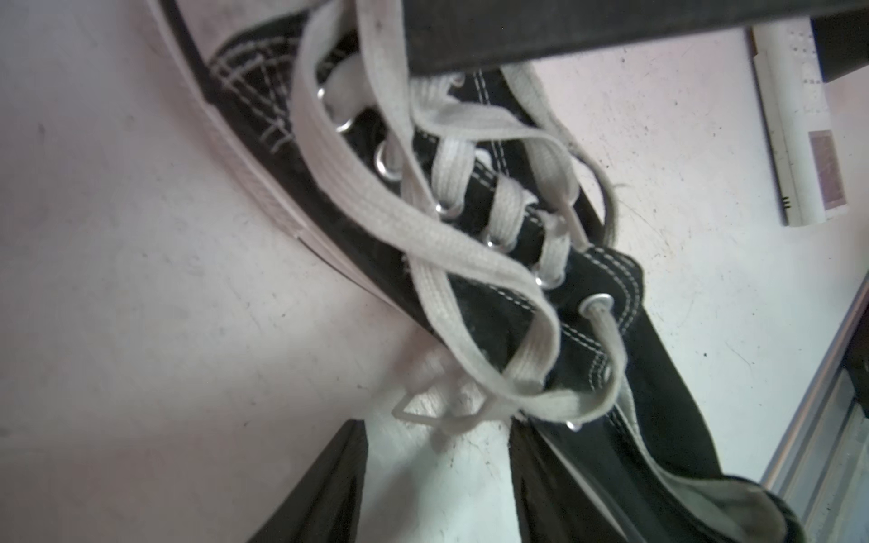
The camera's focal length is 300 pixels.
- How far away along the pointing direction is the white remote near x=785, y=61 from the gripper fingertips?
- Roughly 0.172 m
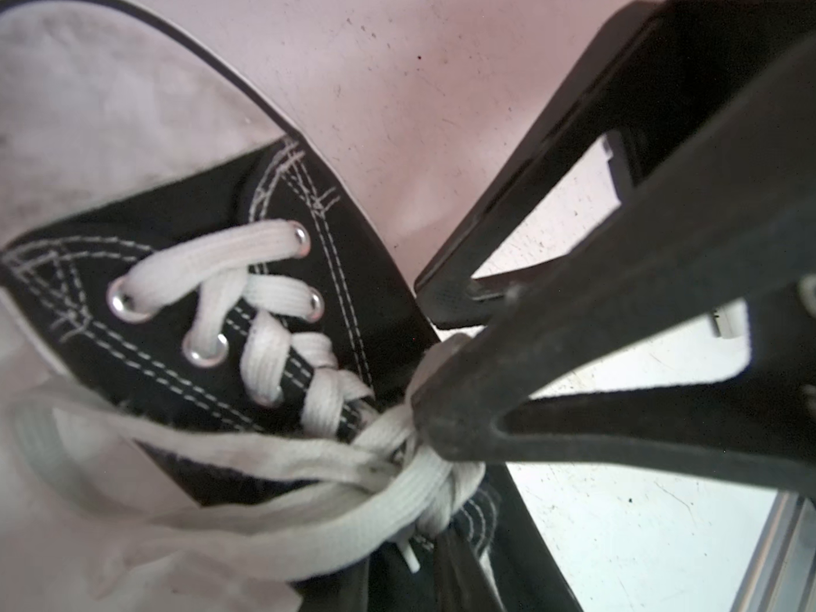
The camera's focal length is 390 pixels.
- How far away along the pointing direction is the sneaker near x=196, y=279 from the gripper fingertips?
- Roughly 0.017 m
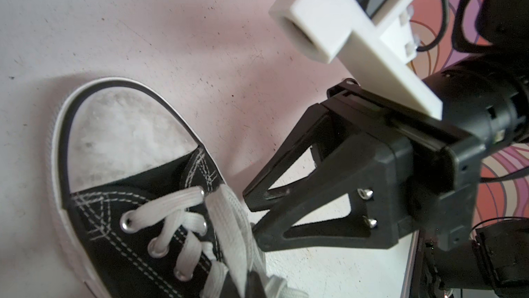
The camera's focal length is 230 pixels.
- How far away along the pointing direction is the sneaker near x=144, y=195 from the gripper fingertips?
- Roughly 0.028 m
